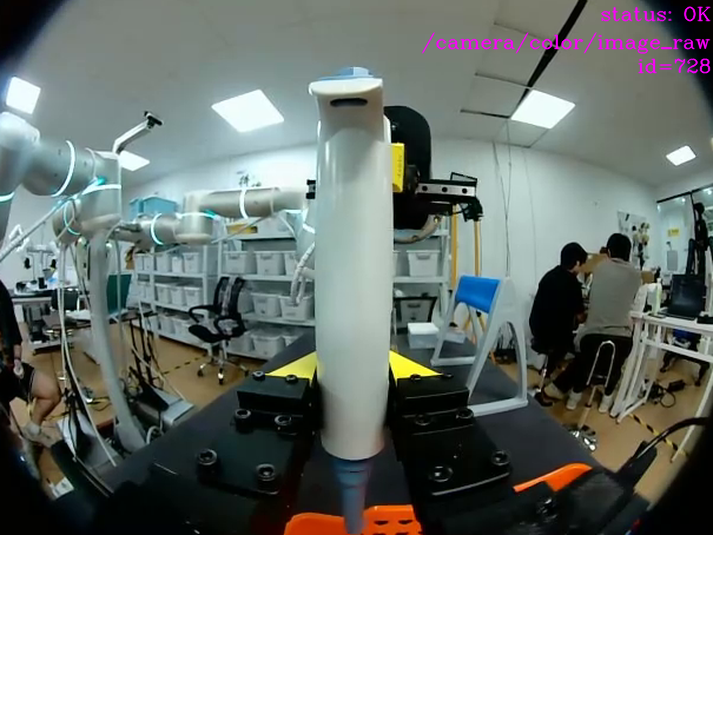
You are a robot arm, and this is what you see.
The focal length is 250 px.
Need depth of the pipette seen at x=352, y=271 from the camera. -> 0.10 meters
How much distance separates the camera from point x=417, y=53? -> 1.31 meters
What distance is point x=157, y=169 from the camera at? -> 2.94 meters
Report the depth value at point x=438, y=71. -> 1.49 meters
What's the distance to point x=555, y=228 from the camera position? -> 2.40 meters
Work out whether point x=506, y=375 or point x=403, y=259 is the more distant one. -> point x=403, y=259
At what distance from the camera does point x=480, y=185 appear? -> 2.55 meters
